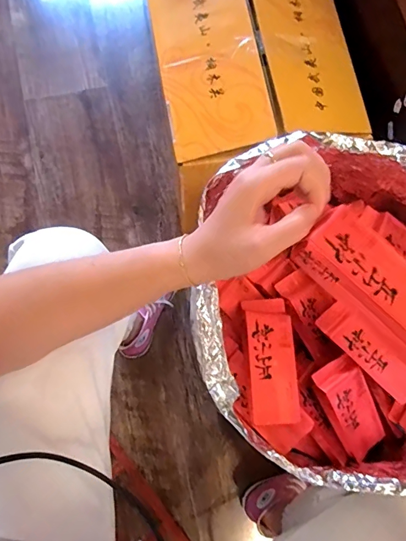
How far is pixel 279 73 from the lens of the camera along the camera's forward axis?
62.2 cm

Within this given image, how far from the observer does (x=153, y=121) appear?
0.963 m

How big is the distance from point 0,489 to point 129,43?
3.235ft

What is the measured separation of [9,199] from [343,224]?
2.632 feet

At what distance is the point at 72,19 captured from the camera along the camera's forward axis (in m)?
1.039

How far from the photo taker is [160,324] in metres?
0.835

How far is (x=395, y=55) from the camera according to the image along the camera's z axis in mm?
596

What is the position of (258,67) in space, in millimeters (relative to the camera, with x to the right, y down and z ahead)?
(83, -301, 615)

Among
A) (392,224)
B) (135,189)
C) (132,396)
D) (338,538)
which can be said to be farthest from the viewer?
(135,189)

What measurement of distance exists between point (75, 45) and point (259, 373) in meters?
0.946

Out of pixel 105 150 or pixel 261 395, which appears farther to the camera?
pixel 105 150

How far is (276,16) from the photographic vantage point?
649 millimetres

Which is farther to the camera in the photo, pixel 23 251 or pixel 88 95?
pixel 88 95

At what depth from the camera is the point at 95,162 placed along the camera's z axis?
0.929 metres

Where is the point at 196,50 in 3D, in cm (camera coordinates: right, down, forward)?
(-1.1, -34.0, 64.0)

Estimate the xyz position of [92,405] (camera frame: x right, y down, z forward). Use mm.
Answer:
(-114, 140, 428)

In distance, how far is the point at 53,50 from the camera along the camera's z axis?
3.306 feet

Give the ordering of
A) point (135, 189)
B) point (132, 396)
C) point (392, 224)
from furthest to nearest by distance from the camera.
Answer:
point (135, 189)
point (132, 396)
point (392, 224)

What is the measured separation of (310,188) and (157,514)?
2.246ft

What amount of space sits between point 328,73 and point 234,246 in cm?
47.4

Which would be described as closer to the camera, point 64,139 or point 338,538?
point 338,538

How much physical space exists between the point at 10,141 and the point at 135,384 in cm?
60.4

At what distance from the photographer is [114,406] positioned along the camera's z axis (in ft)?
2.695
